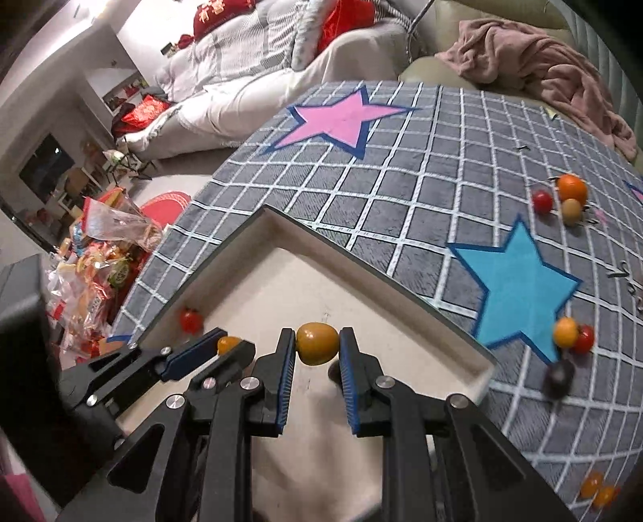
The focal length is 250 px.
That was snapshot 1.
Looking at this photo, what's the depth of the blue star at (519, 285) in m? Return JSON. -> {"estimate_m": 0.138}
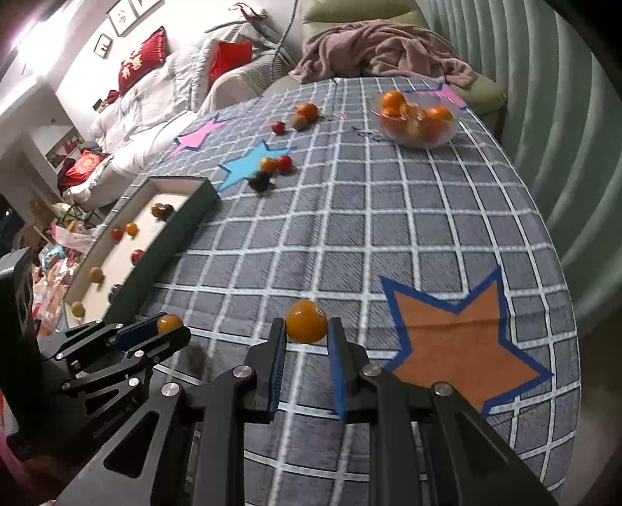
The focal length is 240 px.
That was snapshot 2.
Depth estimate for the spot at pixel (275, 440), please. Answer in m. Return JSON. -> {"estimate_m": 0.128}
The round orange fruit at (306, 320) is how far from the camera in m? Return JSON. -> {"estimate_m": 0.115}
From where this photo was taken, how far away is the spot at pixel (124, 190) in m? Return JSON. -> {"estimate_m": 1.491}
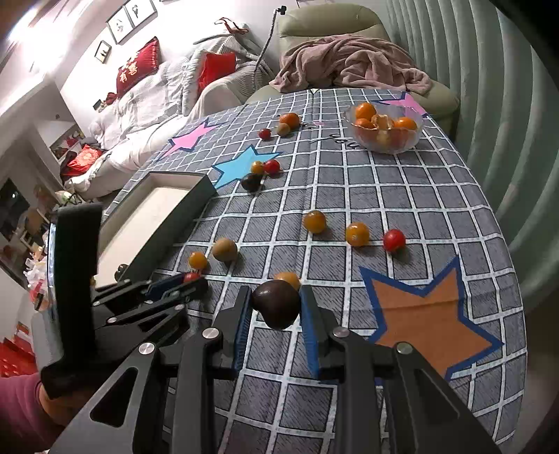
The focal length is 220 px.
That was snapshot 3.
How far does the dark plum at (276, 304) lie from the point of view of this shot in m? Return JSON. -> {"estimate_m": 0.109}
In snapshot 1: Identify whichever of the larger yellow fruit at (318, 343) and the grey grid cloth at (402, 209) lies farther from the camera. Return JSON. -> {"estimate": "grey grid cloth"}
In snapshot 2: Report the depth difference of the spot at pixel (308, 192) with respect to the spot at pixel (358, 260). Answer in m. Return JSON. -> {"estimate_m": 0.061}
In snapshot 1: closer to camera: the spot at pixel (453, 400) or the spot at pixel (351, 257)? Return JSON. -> {"estimate": "spot at pixel (453, 400)"}
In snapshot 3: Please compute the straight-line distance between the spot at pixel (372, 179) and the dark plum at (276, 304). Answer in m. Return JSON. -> {"estimate_m": 0.213}
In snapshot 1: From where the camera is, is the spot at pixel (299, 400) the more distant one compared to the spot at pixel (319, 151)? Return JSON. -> {"estimate": false}
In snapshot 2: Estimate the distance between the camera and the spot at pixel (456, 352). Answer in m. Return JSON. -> {"estimate_m": 0.129}
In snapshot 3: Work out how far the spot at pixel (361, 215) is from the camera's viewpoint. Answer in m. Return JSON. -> {"estimate_m": 0.215}
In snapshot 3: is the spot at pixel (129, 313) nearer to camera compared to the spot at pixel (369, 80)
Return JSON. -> {"estimate": true}
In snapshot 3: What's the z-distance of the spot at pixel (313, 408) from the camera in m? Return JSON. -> {"estimate_m": 0.119}
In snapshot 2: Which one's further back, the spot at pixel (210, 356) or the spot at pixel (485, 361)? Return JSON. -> {"estimate": "spot at pixel (210, 356)"}
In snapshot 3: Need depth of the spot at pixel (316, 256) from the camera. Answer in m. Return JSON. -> {"estimate_m": 0.202}
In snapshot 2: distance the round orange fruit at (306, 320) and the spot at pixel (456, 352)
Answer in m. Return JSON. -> {"estimate_m": 0.106}
